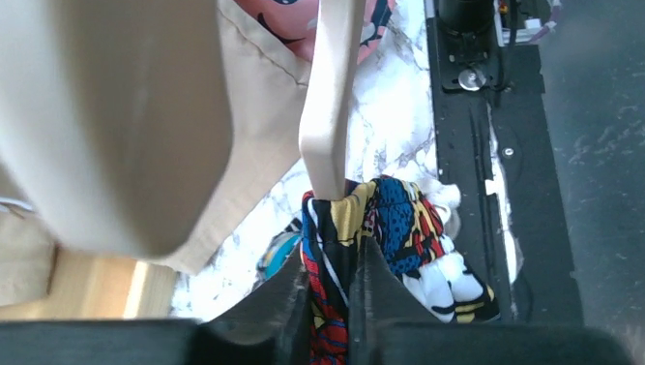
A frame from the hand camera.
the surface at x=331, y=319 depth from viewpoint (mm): 111
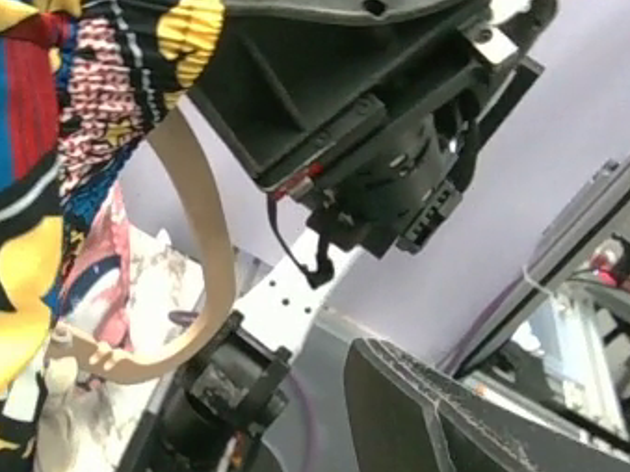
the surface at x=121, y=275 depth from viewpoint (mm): 619
